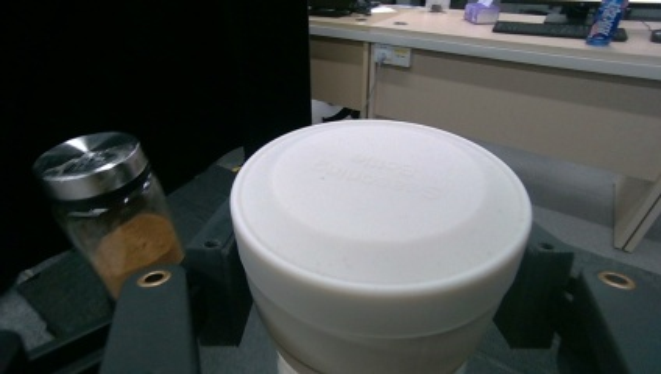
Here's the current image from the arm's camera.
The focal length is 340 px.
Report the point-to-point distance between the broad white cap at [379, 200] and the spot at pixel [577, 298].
approximately 43 millimetres

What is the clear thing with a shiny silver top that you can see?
It is a glass jar with an orange-brown powder inside.

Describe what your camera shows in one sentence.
A large white lidded container sits close to the camera between dark gripper parts, with a smaller container to its left and office desks in the background.

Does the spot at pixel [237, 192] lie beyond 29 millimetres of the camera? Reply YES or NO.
YES

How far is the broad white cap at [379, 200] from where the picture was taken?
approximately 68 millimetres

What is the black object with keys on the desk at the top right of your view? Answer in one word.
Keyboard

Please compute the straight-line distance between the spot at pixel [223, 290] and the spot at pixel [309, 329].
approximately 25 millimetres

